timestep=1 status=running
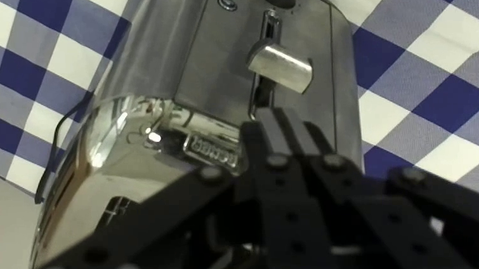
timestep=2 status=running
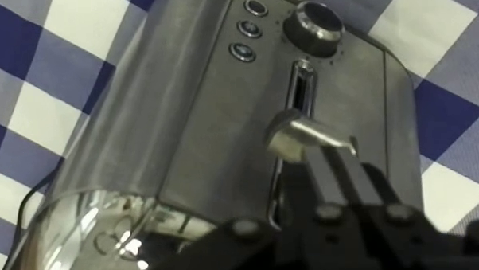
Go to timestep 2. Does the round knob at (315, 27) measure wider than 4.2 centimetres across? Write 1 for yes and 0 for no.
0
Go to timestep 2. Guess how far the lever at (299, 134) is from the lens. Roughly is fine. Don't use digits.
nineteen centimetres
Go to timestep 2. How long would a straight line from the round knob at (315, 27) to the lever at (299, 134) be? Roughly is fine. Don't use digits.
nine centimetres
